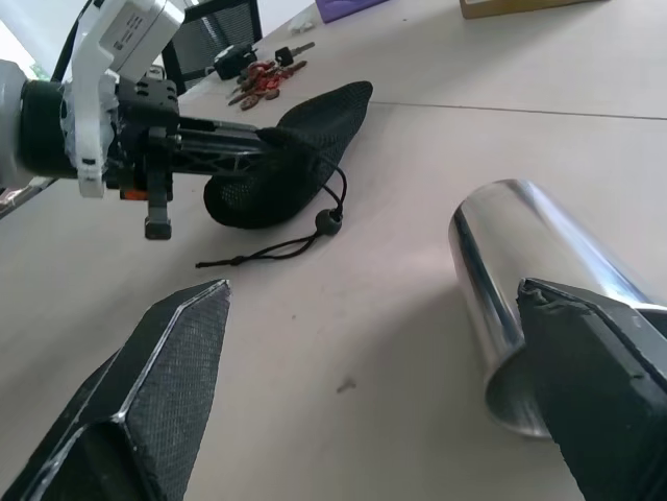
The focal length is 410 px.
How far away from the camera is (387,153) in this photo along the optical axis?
28.6cm

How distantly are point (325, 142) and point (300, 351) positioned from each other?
0.14 meters

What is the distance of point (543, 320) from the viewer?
87 millimetres

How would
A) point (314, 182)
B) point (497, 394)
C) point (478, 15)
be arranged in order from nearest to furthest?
point (497, 394)
point (314, 182)
point (478, 15)

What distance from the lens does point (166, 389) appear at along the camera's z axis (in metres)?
0.07

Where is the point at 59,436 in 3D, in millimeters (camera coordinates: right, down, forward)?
(-36, 25, 54)

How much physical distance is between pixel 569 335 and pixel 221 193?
227 millimetres

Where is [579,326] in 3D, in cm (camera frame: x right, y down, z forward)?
(4.5, 1.4, 7.3)

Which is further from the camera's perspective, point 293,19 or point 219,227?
point 293,19

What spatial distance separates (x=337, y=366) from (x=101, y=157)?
0.505ft

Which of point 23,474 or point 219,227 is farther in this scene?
point 219,227

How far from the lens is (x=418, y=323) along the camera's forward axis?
0.18 metres

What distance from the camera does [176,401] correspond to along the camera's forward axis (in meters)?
0.07

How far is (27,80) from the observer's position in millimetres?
202

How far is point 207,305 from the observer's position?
86 mm

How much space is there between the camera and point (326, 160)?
0.871ft

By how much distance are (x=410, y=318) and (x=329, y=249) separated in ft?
0.24

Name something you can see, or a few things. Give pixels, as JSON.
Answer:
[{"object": "metal cup", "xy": [511, 242]}]
